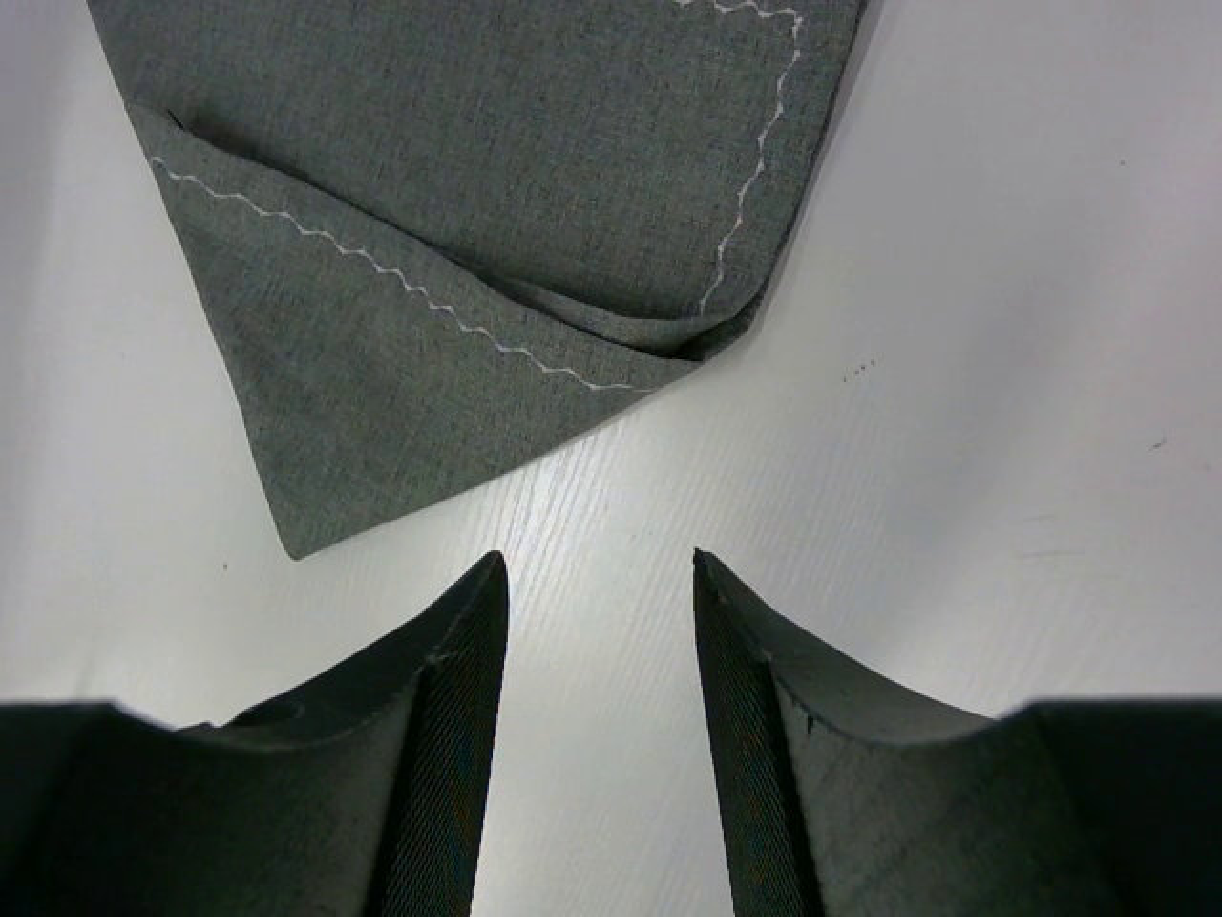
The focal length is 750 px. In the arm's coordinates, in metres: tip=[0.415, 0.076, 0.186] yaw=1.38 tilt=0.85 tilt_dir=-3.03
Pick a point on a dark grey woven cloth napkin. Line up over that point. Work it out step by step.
Dark grey woven cloth napkin: at (468, 224)
Spot straight below the gripper: (732, 484)
Error right in the picture ≈ -0.123 m
Error up in the picture ≈ 0.118 m
Picture right, in the arm's axes = (cos(yaw), sin(yaw)) = (cos(1.38), sin(1.38)) = (0.190, 0.982)
Picture up, in the arm's axes = (-sin(yaw), cos(yaw)) = (-0.982, 0.190)
Move = error right × picture right + error up × picture up = -0.123 × (0.190, 0.982) + 0.118 × (-0.982, 0.190) = (-0.139, -0.098) m
Target = tip + move = (0.415, 0.076) + (-0.139, -0.098) = (0.276, -0.022) m
Distance to move = √((-0.139)² + (-0.098)²) = 0.170 m
Lined up before the move (within 0.02 m)? 0.170 ≥ 0.02, so no
